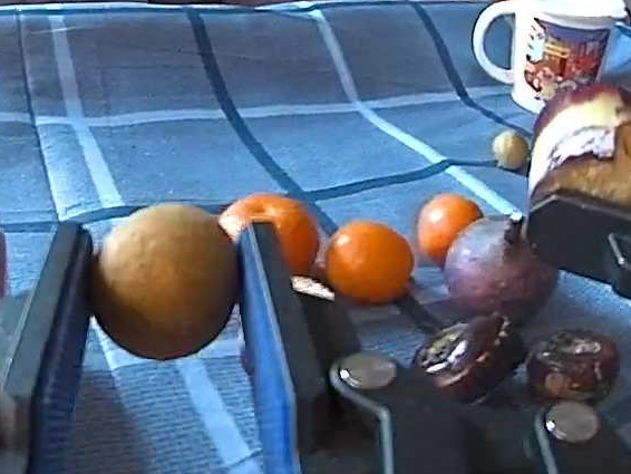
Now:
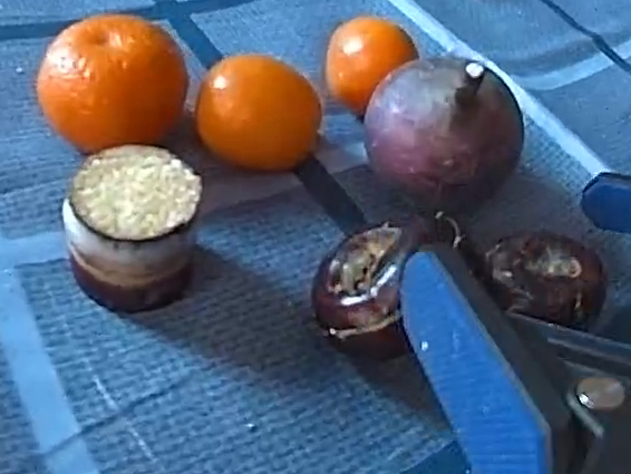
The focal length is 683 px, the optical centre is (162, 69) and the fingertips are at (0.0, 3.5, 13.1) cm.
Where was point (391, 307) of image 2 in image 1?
[462, 367]
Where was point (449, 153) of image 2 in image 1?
[504, 277]
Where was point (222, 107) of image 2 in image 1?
[344, 256]
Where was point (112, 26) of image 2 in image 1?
[266, 200]
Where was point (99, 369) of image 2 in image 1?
[262, 419]
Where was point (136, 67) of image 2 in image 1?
[285, 228]
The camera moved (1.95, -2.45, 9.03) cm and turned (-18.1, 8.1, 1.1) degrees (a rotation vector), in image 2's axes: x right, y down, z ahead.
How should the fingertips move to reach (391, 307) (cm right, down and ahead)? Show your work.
Same point in image 1: (462, 367)
Lens distortion: too large to triangulate
Depth by eye ≈ 14.4 cm
Right of the camera ≈ 5.3 cm
Down from the camera ≈ 5.5 cm
From the fingertips = (right, down, depth) − fingertips = (5.3, 5.5, 14.4) − (0.0, 3.5, 13.1) = (5.3, 2.0, 1.3) cm
Between the fingers? no
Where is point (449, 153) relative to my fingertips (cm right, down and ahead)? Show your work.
Same point in image 1: (504, 277)
Lens distortion: too large to triangulate
Depth by eye ≈ 18.3 cm
Right of the camera ≈ 8.3 cm
Down from the camera ≈ 2.4 cm
From the fingertips = (right, down, depth) − fingertips = (8.3, 2.4, 18.3) − (0.0, 3.5, 13.1) = (8.3, -1.1, 5.2) cm
Between the fingers? no
